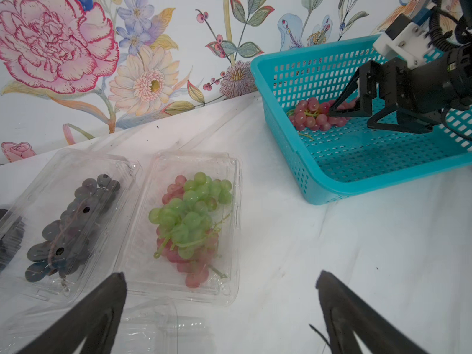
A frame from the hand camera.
left or right the dark grapes at (76, 221) ... Left
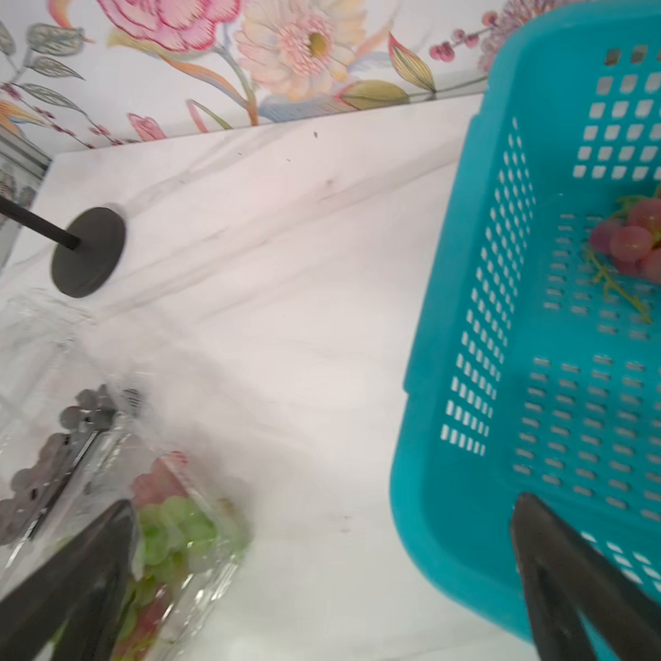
left or right the teal basket at (460, 343) ... Right
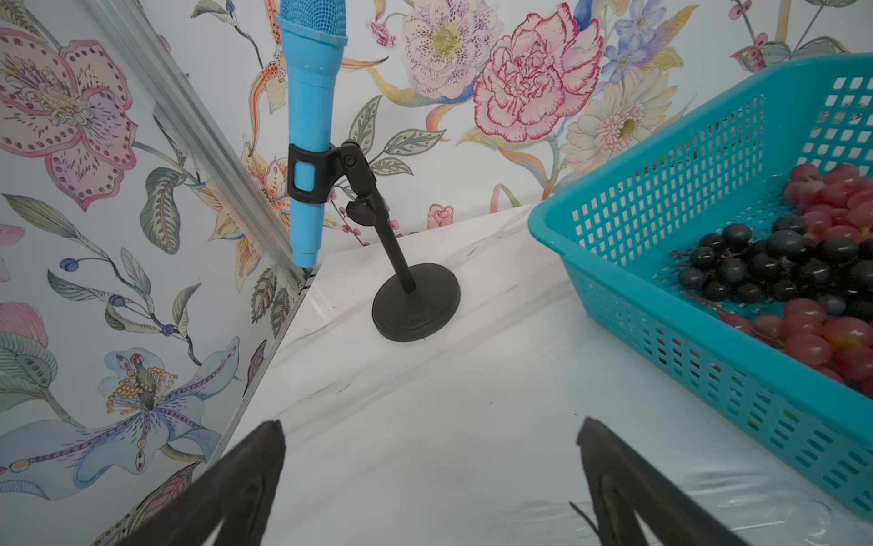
left or right the black stand at (415, 303) ... Left
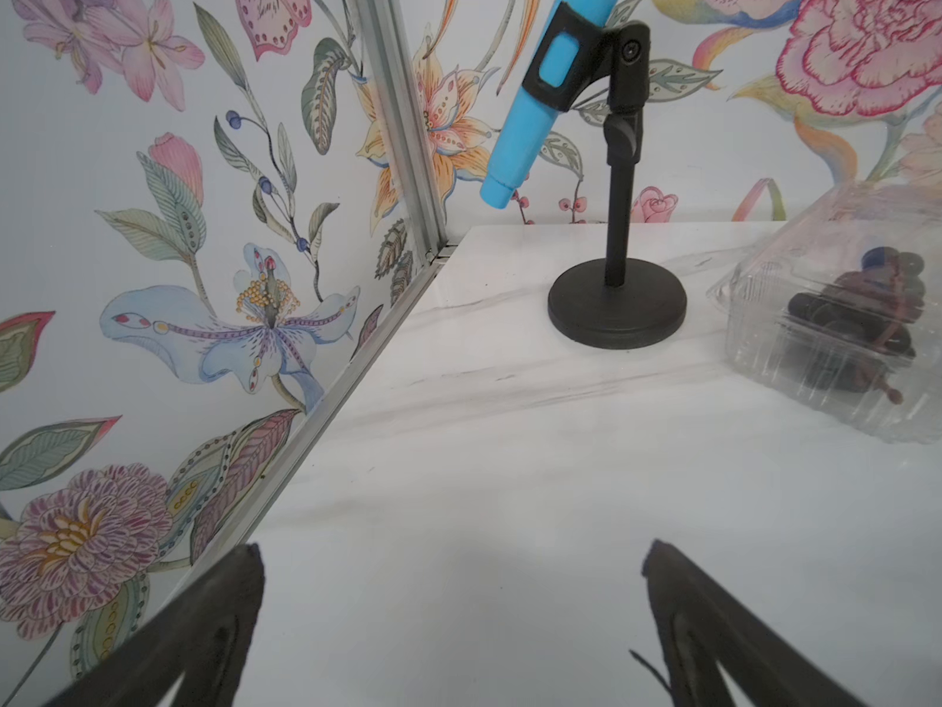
left or right the dark-grape container at (849, 318) ... Right
